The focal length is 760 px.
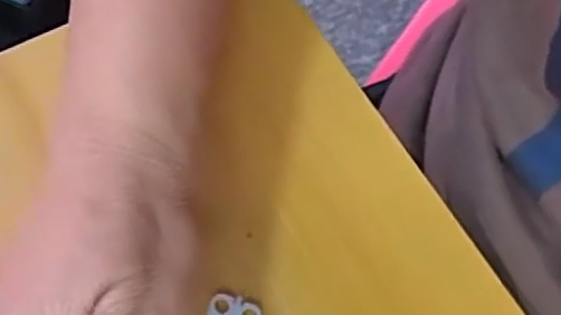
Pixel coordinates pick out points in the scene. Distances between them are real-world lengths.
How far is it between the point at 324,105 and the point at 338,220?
0.145ft

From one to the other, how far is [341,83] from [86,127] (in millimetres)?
116

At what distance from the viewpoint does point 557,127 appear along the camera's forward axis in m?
0.28

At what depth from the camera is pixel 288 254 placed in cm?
27.8

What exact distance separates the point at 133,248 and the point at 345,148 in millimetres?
121

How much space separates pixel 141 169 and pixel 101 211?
2.0 cm

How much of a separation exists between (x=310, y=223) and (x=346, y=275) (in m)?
0.02

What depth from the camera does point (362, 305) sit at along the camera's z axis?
0.28 metres

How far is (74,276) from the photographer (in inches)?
7.36

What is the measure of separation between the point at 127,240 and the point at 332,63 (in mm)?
135

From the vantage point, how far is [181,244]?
0.21 metres

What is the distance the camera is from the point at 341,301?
28.0 cm

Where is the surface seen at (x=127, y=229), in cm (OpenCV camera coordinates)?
(-4.1, 1.9, 20.1)

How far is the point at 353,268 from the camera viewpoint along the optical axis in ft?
0.94

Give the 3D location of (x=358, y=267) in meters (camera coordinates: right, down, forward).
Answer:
(0.027, 0.040, 0.286)

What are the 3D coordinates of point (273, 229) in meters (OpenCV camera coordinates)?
(-0.003, 0.026, 0.279)

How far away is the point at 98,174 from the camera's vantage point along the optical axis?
0.21 metres

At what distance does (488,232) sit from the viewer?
0.31 metres
